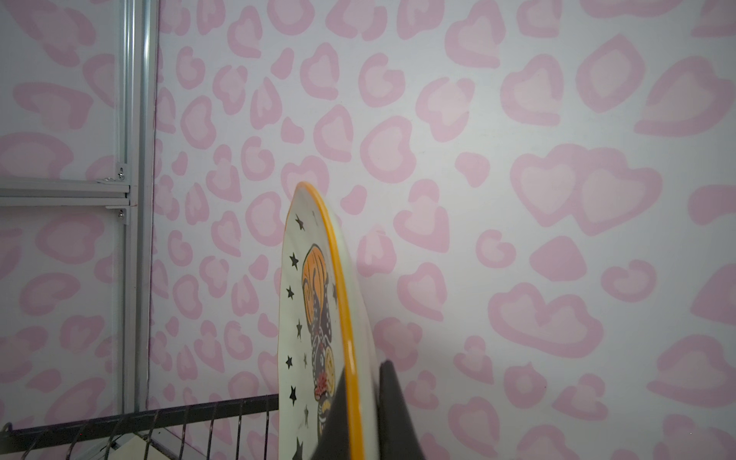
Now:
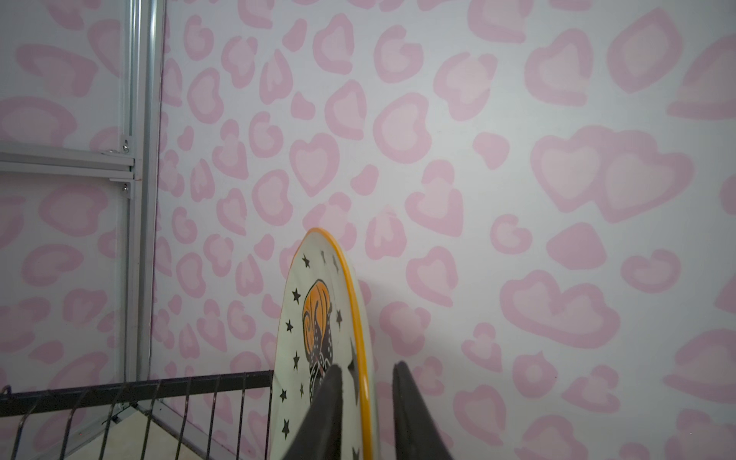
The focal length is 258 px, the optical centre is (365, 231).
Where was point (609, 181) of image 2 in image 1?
[585, 196]
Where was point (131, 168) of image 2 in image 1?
[127, 194]
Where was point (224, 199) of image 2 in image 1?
[219, 221]
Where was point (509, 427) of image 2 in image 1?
[503, 438]
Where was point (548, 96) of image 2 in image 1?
[524, 117]
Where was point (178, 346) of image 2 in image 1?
[176, 368]
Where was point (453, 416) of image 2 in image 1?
[449, 429]
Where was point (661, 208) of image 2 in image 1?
[635, 221]
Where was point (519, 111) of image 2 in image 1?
[497, 131]
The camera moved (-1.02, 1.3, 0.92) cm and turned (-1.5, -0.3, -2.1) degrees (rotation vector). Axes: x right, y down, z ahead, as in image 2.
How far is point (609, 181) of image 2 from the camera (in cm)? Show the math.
In image 1: (585, 196)
Lens distortion: small
Without the rotation = (585, 196) rotated by (1.5, 0.3, 2.1) degrees = (589, 197)
Shift in x = 589 - 609 = -20 px
Pixels from centre = 589 - 365 = 224 px
Depth = (focal length * move right - pixels from centre * move ahead) / shift = (258 * (-1.02) - 224 * 0.92) / (-20) = (-263.16 - 206.08) / (-20) = -469.24 / (-20) = 23.5 cm
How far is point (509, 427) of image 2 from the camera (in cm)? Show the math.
In image 1: (503, 438)
Lens distortion: small, but non-square pixels can throw off triangulation
Depth by eye: about 28.2 cm
